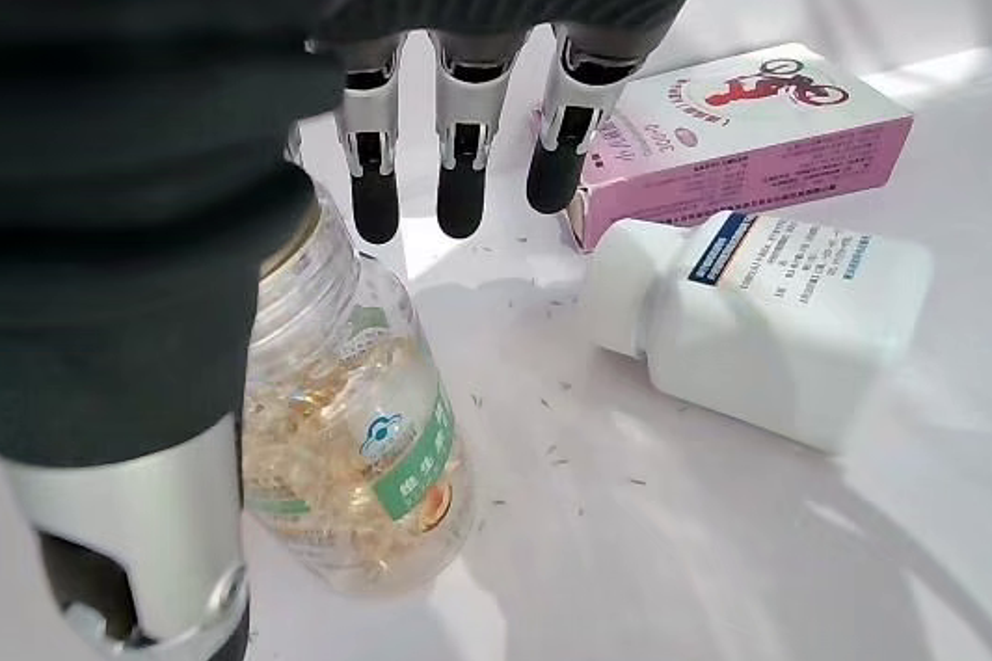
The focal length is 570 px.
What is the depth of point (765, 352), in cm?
12.5
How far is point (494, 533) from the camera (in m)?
0.138
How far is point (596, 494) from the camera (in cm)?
14.1
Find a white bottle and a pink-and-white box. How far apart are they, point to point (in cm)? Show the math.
White bottle: at (765, 319), depth: about 12.3 cm
Pink-and-white box: at (762, 129), depth: about 19.3 cm
Offset across the image: about 8.0 cm
Depth offset = 19.3 - 12.3 = 7.0 cm
Straight-line distance = sqrt(offset across the image^2 + depth offset^2) = sqrt(8.0^2 + 7.0^2) = 10.6 cm
